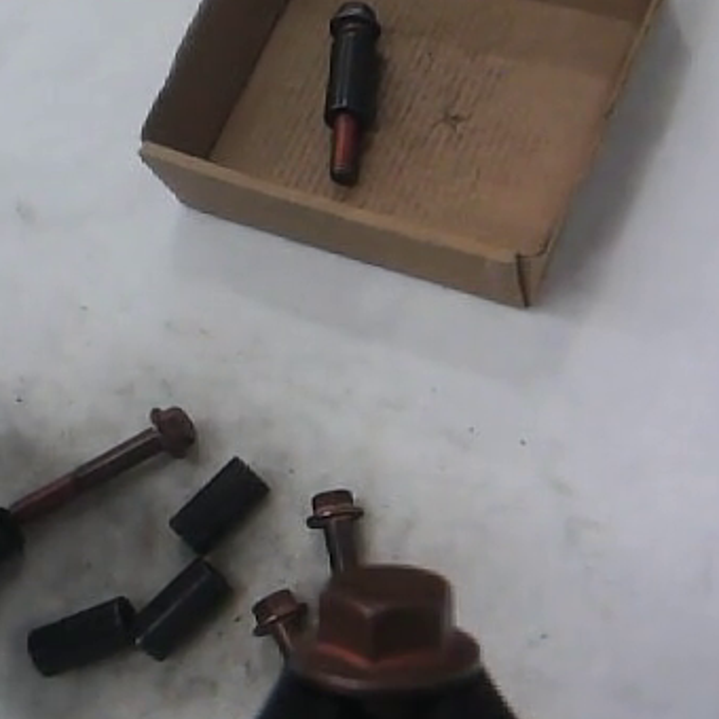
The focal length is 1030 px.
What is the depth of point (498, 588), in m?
0.346
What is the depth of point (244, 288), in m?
0.401
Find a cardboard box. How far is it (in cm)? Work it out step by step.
Location: (343, 220)
Edge pixels: (188, 26), (595, 148)
Size in the image = sqrt((595 - 188)^2 + (148 - 26)^2) = 425 px
Physical size ≈ 16.1 cm
Depth = focal length * physical size / size in the image = 1030 * 16.1 / 425 = 39.0 cm
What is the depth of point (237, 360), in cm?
39.1
